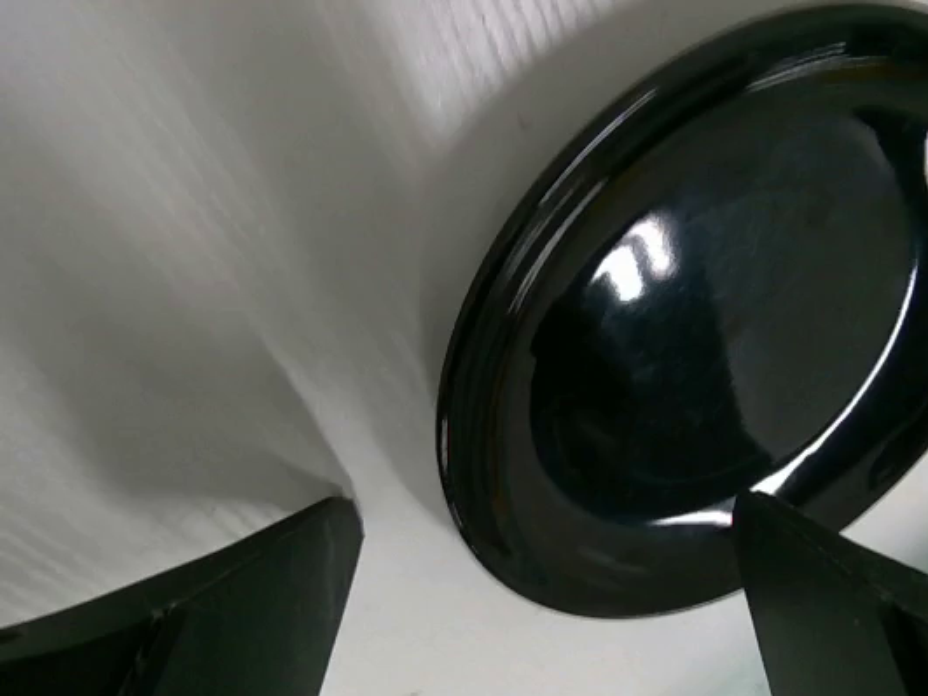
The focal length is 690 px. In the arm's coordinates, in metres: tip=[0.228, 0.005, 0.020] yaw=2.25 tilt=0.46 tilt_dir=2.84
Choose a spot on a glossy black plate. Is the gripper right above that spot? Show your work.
Glossy black plate: pixel (755, 287)
Where the gripper would land: (536, 502)
Error right in the picture ≈ 0.053 m
Error up in the picture ≈ 0.039 m
Picture right, in the arm's axes = (cos(yaw), sin(yaw)) = (cos(2.25), sin(2.25)) = (-0.628, 0.778)
Picture up, in the arm's axes = (-sin(yaw), cos(yaw)) = (-0.778, -0.628)
Move = error right × picture right + error up × picture up = 0.053 × (-0.628, 0.778) + 0.039 × (-0.778, -0.628) = (-0.064, 0.017) m
Goal = tip + move = (0.228, 0.005) + (-0.064, 0.017) = (0.164, 0.022) m
Length of the move = √((-0.064)² + 0.017²) = 0.066 m
Lined up (within 0.02 m)? 0.066 ≥ 0.02, so no
